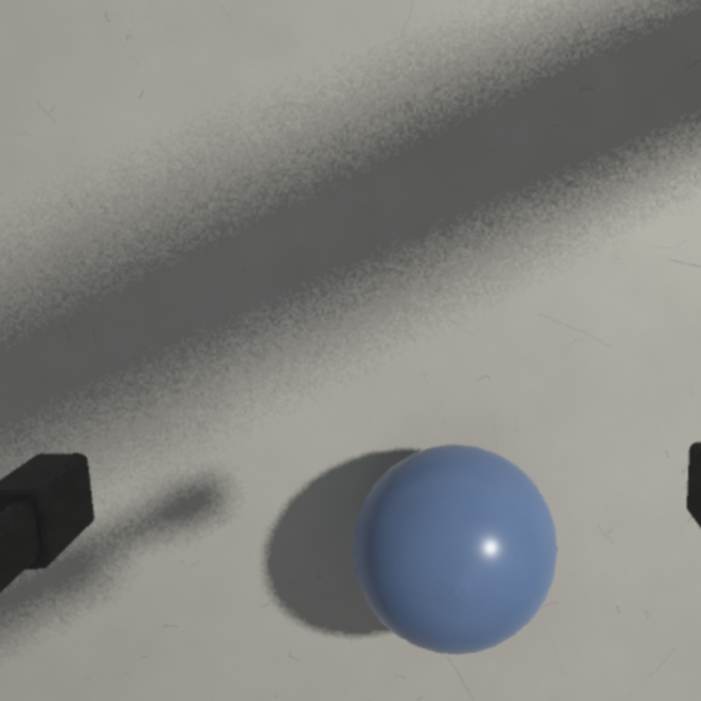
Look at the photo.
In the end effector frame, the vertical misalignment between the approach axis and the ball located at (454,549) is 5 centimeters down.
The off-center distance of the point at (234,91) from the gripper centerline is 6 centimeters left.
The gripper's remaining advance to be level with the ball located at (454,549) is 9 centimeters.
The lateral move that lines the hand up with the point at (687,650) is 10 centimeters right.
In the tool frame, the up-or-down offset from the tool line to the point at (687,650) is 13 centimeters down.
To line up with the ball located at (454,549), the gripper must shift right.
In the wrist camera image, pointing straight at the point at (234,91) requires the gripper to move up.
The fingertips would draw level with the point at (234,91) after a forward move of 16 centimeters.
